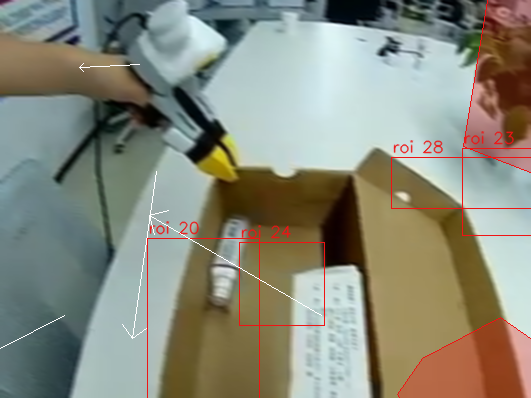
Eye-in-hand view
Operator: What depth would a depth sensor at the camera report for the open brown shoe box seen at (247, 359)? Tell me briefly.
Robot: The open brown shoe box seen at (247, 359) sits about 306 mm away.
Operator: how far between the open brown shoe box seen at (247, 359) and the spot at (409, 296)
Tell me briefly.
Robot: About 164 mm.
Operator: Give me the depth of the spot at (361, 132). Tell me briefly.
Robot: Somewhere near 639 mm.
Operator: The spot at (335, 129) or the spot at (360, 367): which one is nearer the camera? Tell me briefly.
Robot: The spot at (360, 367), I think.
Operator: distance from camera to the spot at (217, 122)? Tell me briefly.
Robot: 392 mm, roughly.
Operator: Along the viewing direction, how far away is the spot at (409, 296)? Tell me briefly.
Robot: Roughly 284 mm from the viewpoint.
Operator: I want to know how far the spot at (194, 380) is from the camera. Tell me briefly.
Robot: 280 mm.
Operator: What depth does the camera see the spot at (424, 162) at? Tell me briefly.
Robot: Estimated at 568 mm.
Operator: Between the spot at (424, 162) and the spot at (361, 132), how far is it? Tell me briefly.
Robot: Approximately 134 mm.
